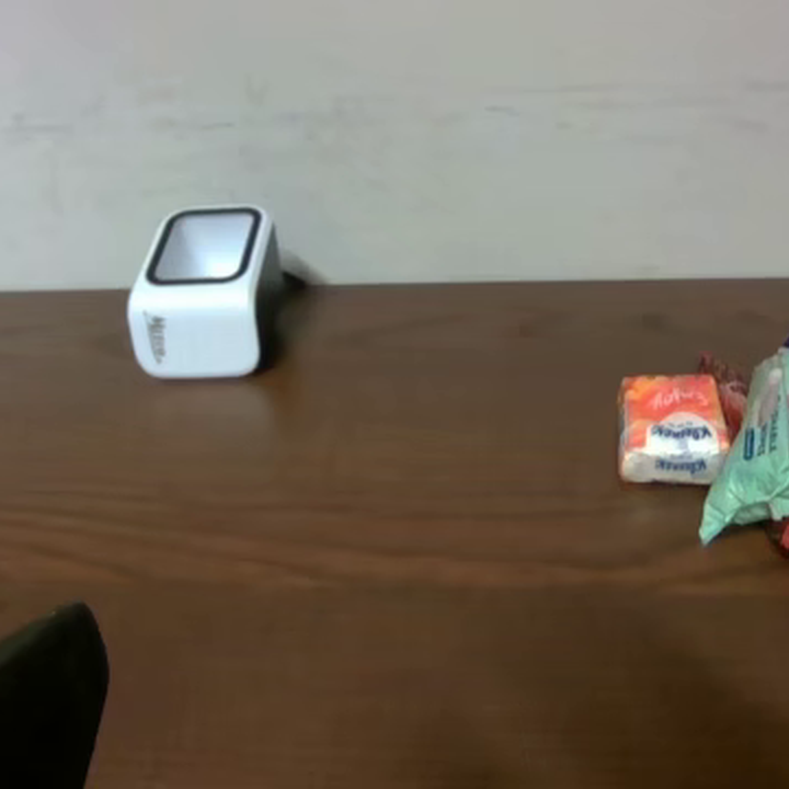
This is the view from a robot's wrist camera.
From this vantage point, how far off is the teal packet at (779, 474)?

It's 31.2 cm away.

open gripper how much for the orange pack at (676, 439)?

Best guess: 5.3 cm.

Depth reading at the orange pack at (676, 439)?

Around 36.4 cm.

